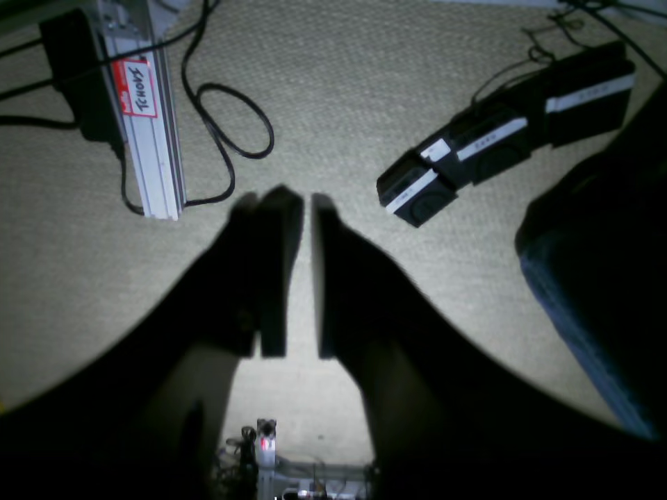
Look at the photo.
the spot at pixel (x=424, y=83) z-depth (cm) ... 58
the spot at pixel (x=457, y=114) ↔ the aluminium rail @ (x=151, y=139) distance (cm) ... 47
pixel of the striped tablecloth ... No striped tablecloth in view.
